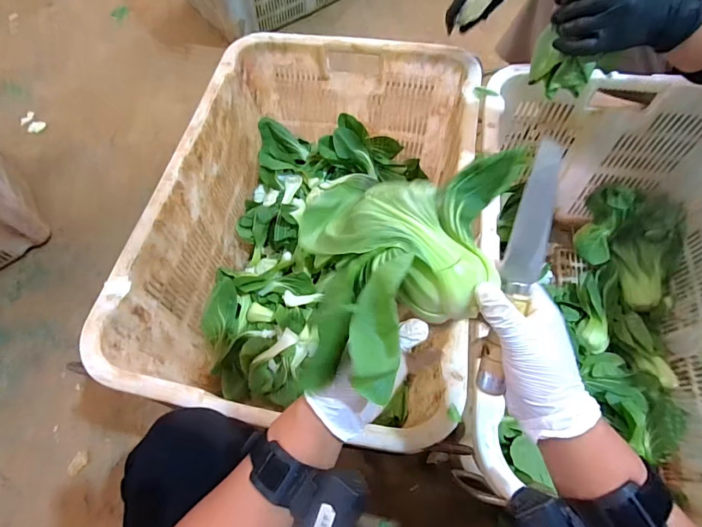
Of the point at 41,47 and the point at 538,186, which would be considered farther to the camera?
the point at 41,47

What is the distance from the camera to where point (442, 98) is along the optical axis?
0.776 metres

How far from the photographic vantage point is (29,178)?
96.9 centimetres

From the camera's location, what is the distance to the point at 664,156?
2.557 feet

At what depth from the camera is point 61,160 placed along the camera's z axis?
3.370ft

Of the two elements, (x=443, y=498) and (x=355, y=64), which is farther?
(x=355, y=64)

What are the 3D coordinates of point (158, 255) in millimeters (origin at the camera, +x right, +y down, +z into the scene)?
(-289, -12, 578)

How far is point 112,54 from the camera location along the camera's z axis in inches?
50.27

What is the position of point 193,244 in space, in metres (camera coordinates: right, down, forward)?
(-0.275, -0.032, 0.675)

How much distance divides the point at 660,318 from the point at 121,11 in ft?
5.950

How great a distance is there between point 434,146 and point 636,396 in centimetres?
59.2

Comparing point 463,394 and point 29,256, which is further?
point 29,256

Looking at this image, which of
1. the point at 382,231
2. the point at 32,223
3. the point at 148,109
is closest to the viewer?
the point at 382,231

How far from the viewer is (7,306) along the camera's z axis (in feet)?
2.857

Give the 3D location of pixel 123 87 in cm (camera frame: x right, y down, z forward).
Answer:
(-71.4, -55.2, 120.8)

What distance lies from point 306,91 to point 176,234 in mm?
423

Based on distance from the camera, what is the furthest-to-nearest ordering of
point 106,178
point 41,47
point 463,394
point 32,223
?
point 41,47, point 106,178, point 32,223, point 463,394

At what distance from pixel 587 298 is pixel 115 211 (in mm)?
1125

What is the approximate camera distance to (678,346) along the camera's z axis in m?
0.761

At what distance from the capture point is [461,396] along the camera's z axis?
1.450 ft

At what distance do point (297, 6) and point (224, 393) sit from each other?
1.215 meters

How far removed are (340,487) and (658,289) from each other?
2.569ft

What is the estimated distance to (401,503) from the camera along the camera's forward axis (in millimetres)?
702
